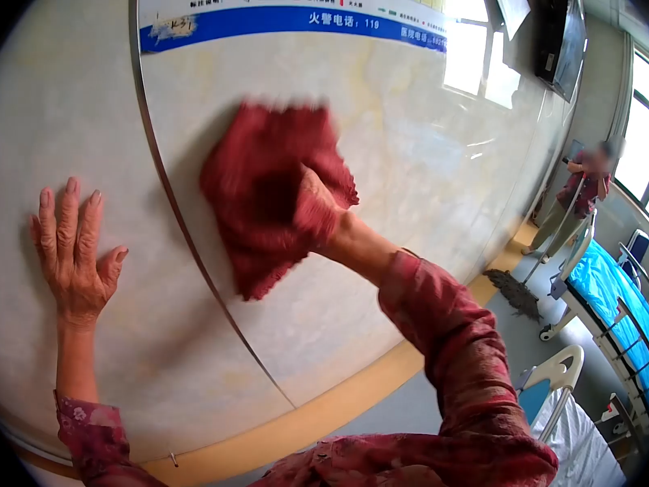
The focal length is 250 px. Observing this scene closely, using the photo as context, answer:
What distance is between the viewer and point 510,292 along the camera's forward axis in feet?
4.668

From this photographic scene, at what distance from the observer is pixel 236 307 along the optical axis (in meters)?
0.341

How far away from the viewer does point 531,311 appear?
1290 mm

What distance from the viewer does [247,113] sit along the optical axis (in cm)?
18.2

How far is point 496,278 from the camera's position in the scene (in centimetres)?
151.3

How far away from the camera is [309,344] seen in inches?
21.47

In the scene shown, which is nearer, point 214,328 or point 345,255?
point 345,255

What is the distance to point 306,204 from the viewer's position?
0.239 m

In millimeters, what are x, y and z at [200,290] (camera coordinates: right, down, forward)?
(-154, 58, 280)

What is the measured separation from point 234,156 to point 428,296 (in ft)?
0.792

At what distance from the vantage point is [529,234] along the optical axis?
1.972 metres

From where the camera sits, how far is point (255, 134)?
0.185m

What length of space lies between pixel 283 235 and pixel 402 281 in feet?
0.460

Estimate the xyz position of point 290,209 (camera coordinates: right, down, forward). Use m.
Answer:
(-0.032, -0.032, 0.228)

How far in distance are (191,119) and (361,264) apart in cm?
22.7

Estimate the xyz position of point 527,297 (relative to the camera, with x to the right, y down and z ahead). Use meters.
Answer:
(1.494, 0.409, 1.353)

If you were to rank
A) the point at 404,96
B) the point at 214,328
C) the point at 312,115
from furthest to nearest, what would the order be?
1. the point at 214,328
2. the point at 404,96
3. the point at 312,115

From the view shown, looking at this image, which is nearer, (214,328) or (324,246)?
(324,246)

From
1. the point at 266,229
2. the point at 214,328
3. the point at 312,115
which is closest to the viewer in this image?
the point at 312,115

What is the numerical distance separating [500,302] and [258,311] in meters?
1.701

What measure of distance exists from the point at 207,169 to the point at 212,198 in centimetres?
2.6

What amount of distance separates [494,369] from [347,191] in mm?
272

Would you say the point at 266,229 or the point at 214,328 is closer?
the point at 266,229
